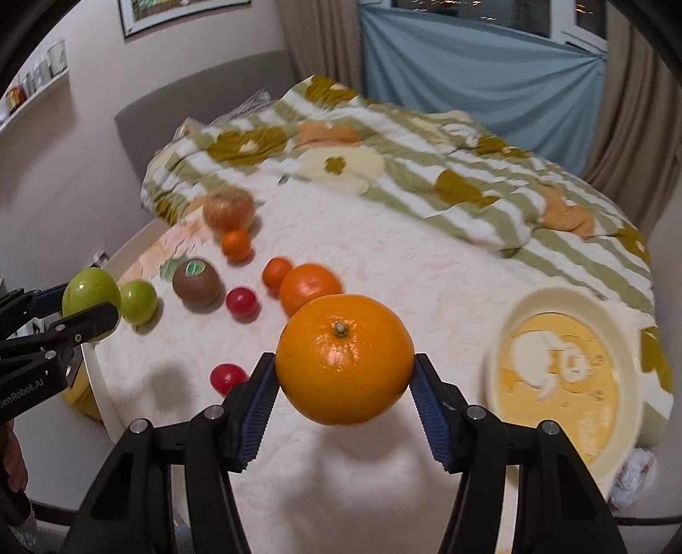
Between pixel (x=356, y=128) and pixel (x=214, y=343), the one that lies farther from the camera is pixel (x=356, y=128).
In the comparison between pixel (x=158, y=267) and pixel (x=318, y=71), the closer to the camera is pixel (x=158, y=267).
The camera is separated from pixel (x=419, y=312) by 9.6 inches.
The distance separating pixel (x=158, y=267) and pixel (x=518, y=184) is roughly 35.9 inches.
The distance between the lens and pixel (x=518, y=184) is 26.0 inches.
From where the picture was taken, pixel (x=144, y=163) is about 37.2 inches away.
